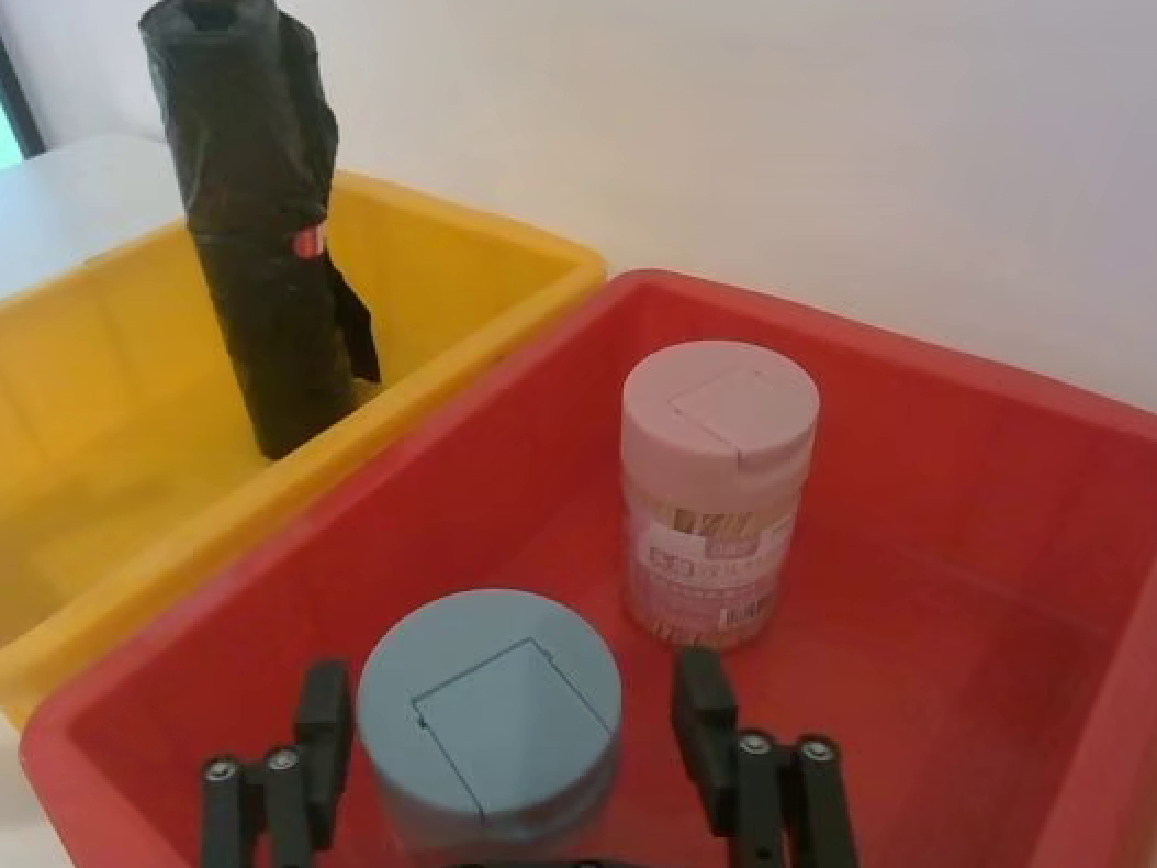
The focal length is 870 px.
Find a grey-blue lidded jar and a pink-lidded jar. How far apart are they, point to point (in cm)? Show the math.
Grey-blue lidded jar: pixel (495, 737), depth ≈ 15.2 cm
Pink-lidded jar: pixel (716, 497), depth ≈ 21.3 cm
Gap in the image plane ≈ 7.0 cm
Depth gap = 21.3 - 15.2 = 6.1 cm
Straight-line distance = √(gap in the image plane² + depth gap²) = √(7.0² + 6.1²) = 9.3 cm
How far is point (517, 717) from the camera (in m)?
0.15
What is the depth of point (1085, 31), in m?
0.26
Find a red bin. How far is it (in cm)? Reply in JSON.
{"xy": [914, 629], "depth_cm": 25.7}
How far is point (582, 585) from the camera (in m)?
0.28
